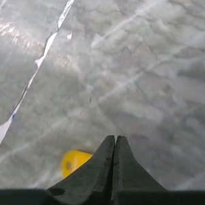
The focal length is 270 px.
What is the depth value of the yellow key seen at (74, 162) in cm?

17.5 centimeters.

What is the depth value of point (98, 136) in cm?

17.0 centimeters.

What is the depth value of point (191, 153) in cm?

16.4 centimeters.

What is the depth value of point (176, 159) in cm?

16.6 centimeters.

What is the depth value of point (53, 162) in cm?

18.1 centimeters.

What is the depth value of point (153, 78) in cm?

15.4 centimeters.

